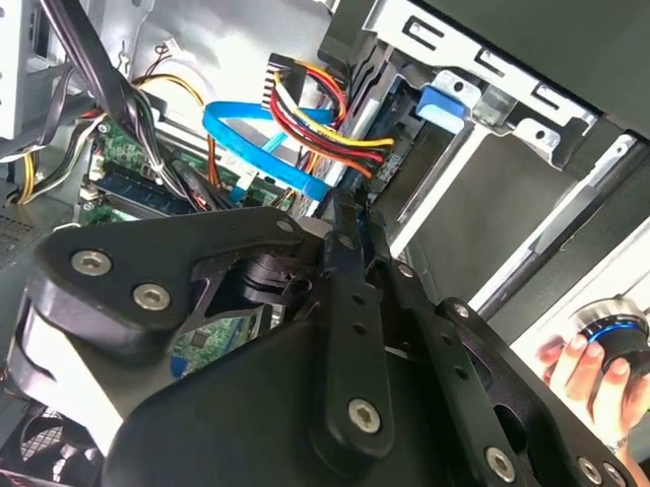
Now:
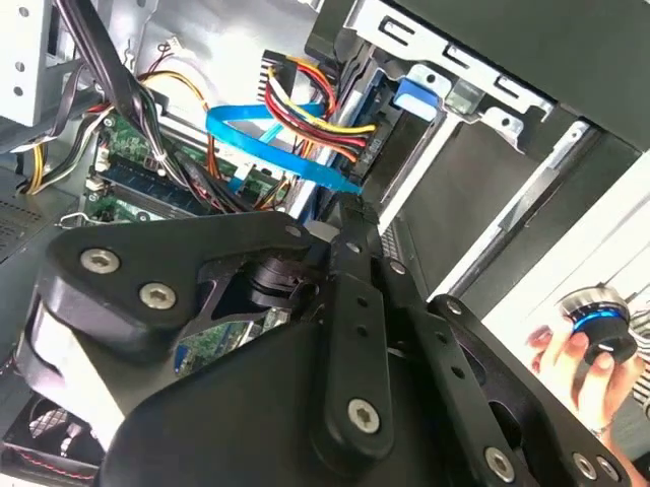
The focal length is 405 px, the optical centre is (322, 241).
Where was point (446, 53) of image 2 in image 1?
[479, 58]
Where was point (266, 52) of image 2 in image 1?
[273, 55]
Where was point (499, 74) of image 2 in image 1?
[538, 82]
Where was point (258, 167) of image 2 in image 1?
[261, 176]
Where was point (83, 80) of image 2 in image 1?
[76, 84]
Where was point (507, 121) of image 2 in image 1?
[542, 133]
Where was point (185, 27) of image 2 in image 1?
[184, 28]
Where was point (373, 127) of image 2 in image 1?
[391, 141]
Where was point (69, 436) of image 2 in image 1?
[63, 457]
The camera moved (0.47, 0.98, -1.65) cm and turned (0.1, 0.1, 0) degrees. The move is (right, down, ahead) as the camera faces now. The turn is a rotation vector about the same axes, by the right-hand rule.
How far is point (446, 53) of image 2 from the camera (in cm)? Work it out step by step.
Match in image 1: (479, 58)
Lens distortion: small
Corrected for the turn = (479, 58) rotated by (-0.1, -0.1, 0) degrees = (478, 59)
Shift in x = 478 − 446 = 32 px
Pixels from centre = 478 − 322 = 156 px
Depth = (focal length × move right − pixels from centre × move ahead) ÷ shift = (405 × 0.47 − 156 × (-1.65)) ÷ 32 = (190.35 − (-257.4)) ÷ 32 = 447.75 ÷ 32 = 14.0 cm
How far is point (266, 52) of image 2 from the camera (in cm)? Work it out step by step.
Match in image 1: (273, 55)
Lens distortion: small
Corrected for the turn = (273, 55) rotated by (-0.1, -0.1, 0) degrees = (272, 56)
Shift in x = 272 − 266 = 6 px, too small to triangulate
Estimated depth ≈ 17.0 cm
